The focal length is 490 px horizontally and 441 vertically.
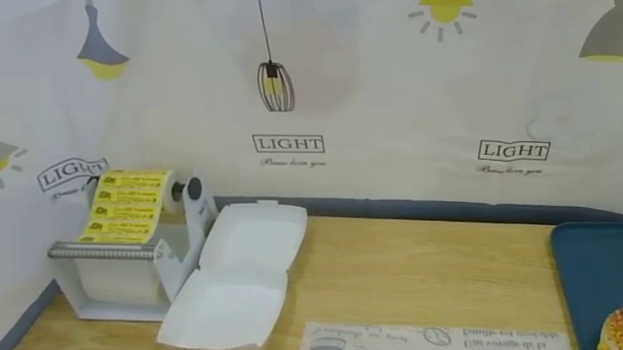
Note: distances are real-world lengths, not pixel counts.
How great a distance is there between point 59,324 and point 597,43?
719 mm

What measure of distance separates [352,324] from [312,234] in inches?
6.84

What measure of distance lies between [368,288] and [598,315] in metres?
0.27

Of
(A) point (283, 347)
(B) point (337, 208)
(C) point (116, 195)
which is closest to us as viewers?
(A) point (283, 347)

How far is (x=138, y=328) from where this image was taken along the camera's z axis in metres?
0.61

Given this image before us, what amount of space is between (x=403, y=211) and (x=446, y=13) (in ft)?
1.02

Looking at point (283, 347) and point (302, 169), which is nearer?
point (283, 347)

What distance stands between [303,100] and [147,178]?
0.21m

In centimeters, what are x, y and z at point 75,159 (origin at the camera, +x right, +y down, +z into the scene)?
(-28.5, -1.9, 67.0)

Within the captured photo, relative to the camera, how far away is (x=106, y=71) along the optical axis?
591 millimetres

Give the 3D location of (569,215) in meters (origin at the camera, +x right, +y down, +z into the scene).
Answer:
(0.369, 0.062, 0.653)

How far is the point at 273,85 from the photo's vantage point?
1.991 feet

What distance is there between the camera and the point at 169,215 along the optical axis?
0.62 m

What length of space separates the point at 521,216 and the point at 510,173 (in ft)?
0.29

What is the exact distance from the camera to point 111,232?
0.61 meters

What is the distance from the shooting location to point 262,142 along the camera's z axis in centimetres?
66.8

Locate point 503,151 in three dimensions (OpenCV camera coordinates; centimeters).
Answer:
(24.7, -3.5, 60.8)

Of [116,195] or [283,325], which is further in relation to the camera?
[116,195]

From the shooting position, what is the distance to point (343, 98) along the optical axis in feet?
1.98

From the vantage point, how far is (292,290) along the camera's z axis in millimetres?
611

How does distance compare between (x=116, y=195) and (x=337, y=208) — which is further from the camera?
(x=337, y=208)

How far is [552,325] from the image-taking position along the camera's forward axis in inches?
20.17

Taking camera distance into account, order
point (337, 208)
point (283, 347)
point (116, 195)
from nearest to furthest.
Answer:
point (283, 347) → point (116, 195) → point (337, 208)
